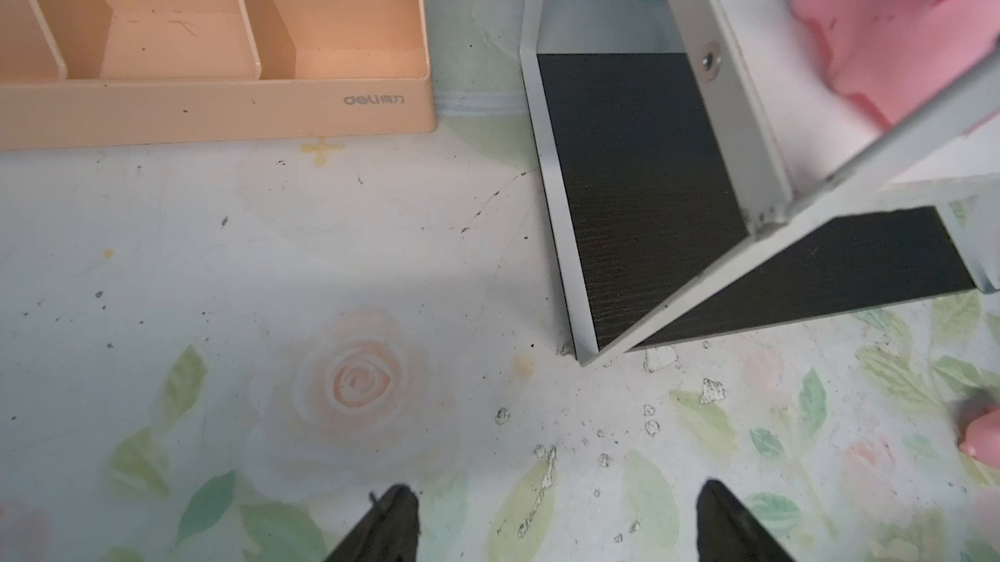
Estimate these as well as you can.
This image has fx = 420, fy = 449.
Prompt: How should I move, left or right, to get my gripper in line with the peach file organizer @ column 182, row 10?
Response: Hmm, left.

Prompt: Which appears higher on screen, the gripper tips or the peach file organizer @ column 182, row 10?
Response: In the image, the peach file organizer @ column 182, row 10 appears higher than the gripper tips.

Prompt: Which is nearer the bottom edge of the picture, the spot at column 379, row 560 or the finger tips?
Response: The spot at column 379, row 560 is nearer the bottom of the picture than the finger tips.

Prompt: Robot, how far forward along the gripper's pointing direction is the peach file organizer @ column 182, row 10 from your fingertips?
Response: The peach file organizer @ column 182, row 10 is 19 cm ahead.

